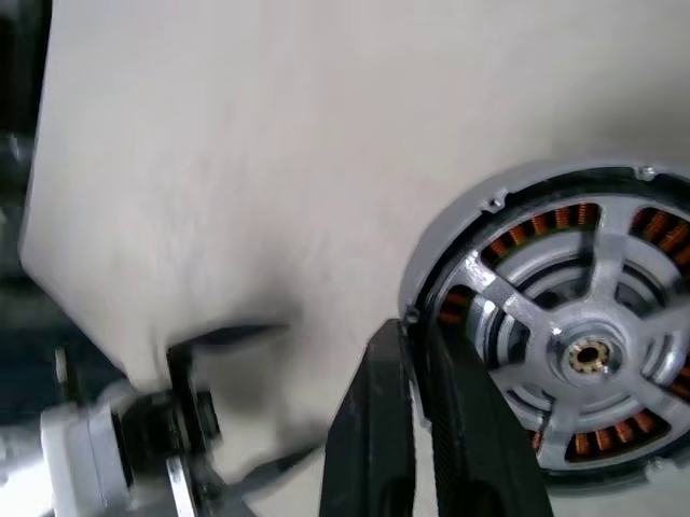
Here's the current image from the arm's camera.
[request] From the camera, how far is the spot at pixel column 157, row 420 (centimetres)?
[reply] around 22.8 cm
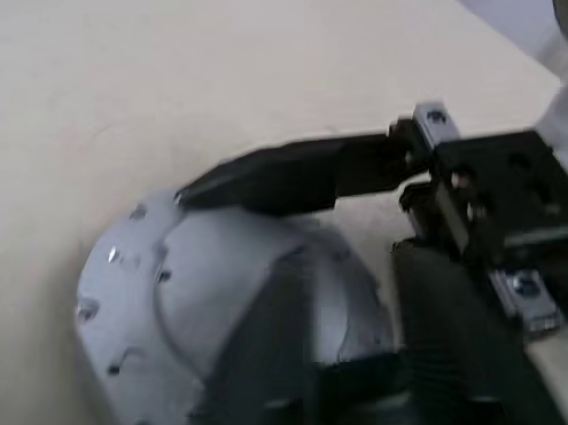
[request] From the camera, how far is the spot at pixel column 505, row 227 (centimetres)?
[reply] around 11.0 cm
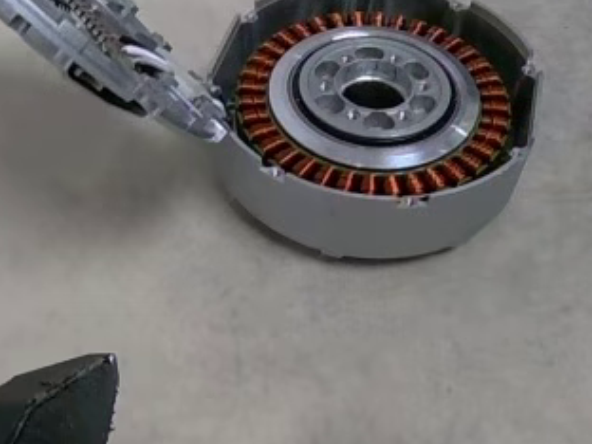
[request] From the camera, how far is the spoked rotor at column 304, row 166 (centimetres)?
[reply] around 15.5 cm
